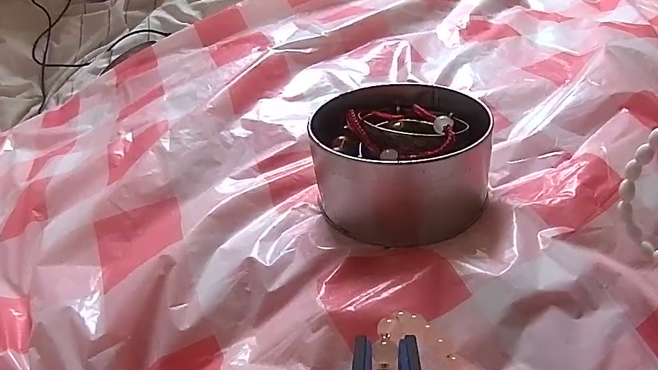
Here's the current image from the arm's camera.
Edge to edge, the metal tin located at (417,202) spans 86 mm.
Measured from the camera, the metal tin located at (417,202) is 191 mm away.
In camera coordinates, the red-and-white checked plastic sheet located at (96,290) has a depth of 184 mm.
